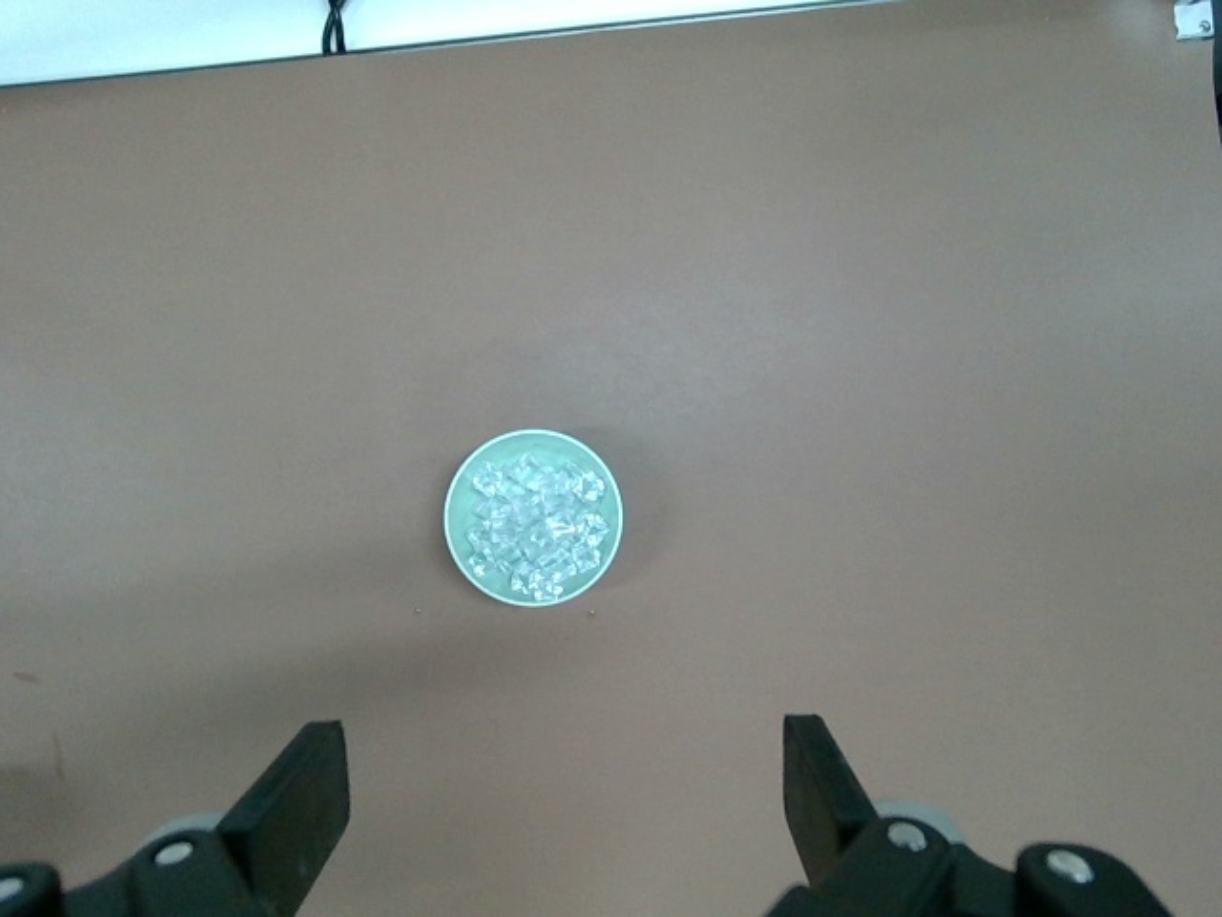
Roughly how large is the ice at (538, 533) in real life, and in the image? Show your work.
True span ≈ 11.0 cm
Edges: (534, 600), (544, 459)
Apparent span = √((544 - 534)² + (600 - 459)²) = 141 px
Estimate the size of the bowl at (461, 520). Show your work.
True span ≈ 13.6 cm
Edges: (443, 517), (623, 517)
Apparent span = 623 - 443 = 180 px
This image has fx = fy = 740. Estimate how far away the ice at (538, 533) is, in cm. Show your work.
Depth = focal length × true span / apparent span = 740 × 11.0 / 141 = 57.7 cm
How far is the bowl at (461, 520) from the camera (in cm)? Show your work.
Depth = focal length × true span / apparent span = 740 × 13.6 / 180 = 55.9 cm
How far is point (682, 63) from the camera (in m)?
0.61
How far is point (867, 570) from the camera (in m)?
0.64
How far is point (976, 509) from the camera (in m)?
0.64
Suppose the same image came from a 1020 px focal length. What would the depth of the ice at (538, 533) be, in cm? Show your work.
Depth = focal length × true span / apparent span = 1020 × 11.0 / 141 = 79.6 cm
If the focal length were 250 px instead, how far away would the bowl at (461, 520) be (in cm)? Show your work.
Depth = focal length × true span / apparent span = 250 × 13.6 / 180 = 18.9 cm
